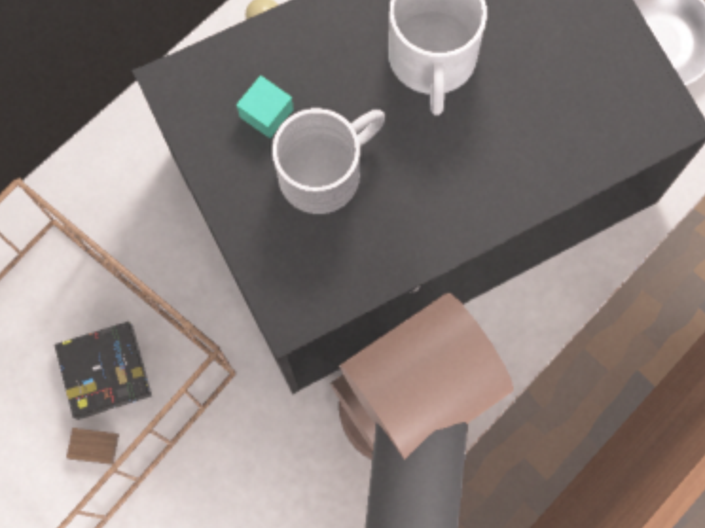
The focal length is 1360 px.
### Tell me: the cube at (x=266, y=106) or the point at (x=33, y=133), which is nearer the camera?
The cube at (x=266, y=106).

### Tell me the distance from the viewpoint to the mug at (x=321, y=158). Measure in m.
1.27 m.

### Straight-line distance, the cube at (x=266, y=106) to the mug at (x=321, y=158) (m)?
0.07 m.

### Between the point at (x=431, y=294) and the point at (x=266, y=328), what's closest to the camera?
The point at (x=266, y=328).

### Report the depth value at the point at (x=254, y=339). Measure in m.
1.51 m.

